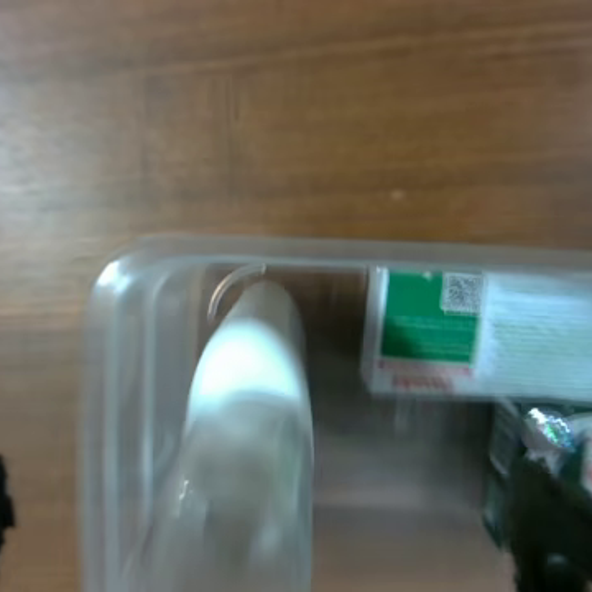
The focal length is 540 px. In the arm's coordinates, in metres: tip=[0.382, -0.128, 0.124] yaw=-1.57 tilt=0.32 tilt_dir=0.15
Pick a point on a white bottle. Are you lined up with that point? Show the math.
White bottle: at (231, 531)
Spot straight below the gripper: (273, 332)
Error right in the image: about -0.003 m
Error up in the image: about -0.006 m
Image right, in the arm's axes = (cos(yaw), sin(yaw)) = (cos(-1.57), sin(-1.57)) = (0.001, -1.000)
Image up, in the arm's axes = (-sin(yaw), cos(yaw)) = (1.000, 0.001)
Move = error right * image right + error up * image up = -0.003 * (0.001, -1.000) + (-0.006) * (1.000, 0.001) = (-0.006, 0.003) m
New position = tip + move = (0.382, -0.128) + (-0.006, 0.003) = (0.376, -0.125) m
Length of the move = sqrt((-0.006)^2 + 0.003^2) = 0.007 m
Lined up (within 0.02 m)? 0.007 < 0.02, so yes
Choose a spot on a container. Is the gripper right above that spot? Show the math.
Container: at (402, 446)
Spot straight below the gripper: (273, 332)
Error right in the image: about 0.058 m
Error up in the image: about -0.050 m
Image right, in the arm's axes = (cos(yaw), sin(yaw)) = (cos(-1.57), sin(-1.57)) = (0.001, -1.000)
Image up, in the arm's axes = (-sin(yaw), cos(yaw)) = (1.000, 0.001)
Move = error right * image right + error up * image up = 0.058 * (0.001, -1.000) + (-0.050) * (1.000, 0.001) = (-0.050, -0.058) m
New position = tip + move = (0.382, -0.128) + (-0.050, -0.058) = (0.332, -0.186) m
Length of the move = sqrt((-0.050)^2 + (-0.058)^2) = 0.077 m
Lined up (within 0.02 m)? 0.077 >= 0.02, so no
